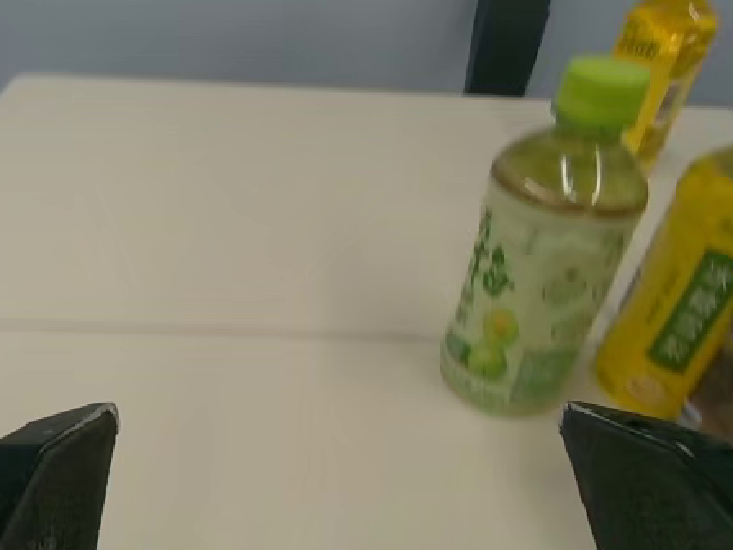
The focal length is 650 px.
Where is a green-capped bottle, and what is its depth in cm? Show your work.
Position in the image: (565, 203)
Opposite edges: (482, 215), (620, 254)
Apparent size = sqrt((620 - 482)**2 + (254 - 215)**2) = 143 px
Real size ~ 5.6 cm
Depth = focal length * real size / apparent size = 650 * 5.6 / 143 = 25.5 cm
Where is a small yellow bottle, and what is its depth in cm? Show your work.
Position in the image: (670, 31)
Opposite edges: (619, 39), (696, 74)
Apparent size = sqrt((696 - 619)**2 + (74 - 39)**2) = 85 px
Real size ~ 6.3 cm
Depth = focal length * real size / apparent size = 650 * 6.3 / 85 = 48.2 cm
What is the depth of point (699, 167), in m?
0.27
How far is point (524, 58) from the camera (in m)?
0.77
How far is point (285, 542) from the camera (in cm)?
25.0
